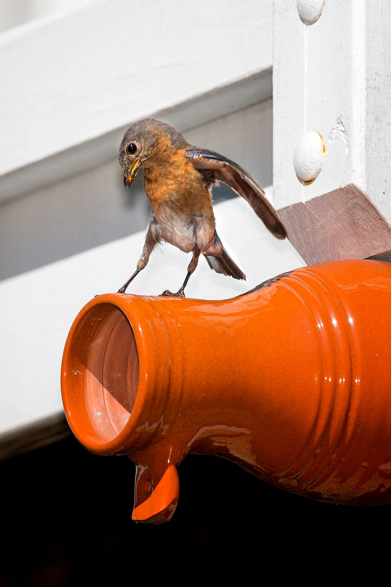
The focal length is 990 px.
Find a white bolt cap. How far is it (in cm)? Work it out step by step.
Location: (309, 156)
Opposite edges: (305, 183), (313, 130)
Apparent size = sqrt((313 - 305)^2 + (183 - 130)^2) = 54 px
Physical size ≈ 4.0 cm
Distance = focal length * physical size / apparent size = 990 * 4.0 / 54 = 73.3 cm
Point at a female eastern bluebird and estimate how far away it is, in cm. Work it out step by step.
Location: (187, 195)
Opposite edges: (132, 125), (245, 278)
Apparent size = sqrt((245 - 132)^2 + (278 - 125)^2) = 190 px
Physical size ≈ 12.6 cm
Distance = focal length * physical size / apparent size = 990 * 12.6 / 190 = 65.7 cm
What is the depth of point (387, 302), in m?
0.631
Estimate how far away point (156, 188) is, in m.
0.662
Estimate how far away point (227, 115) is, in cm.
92.2
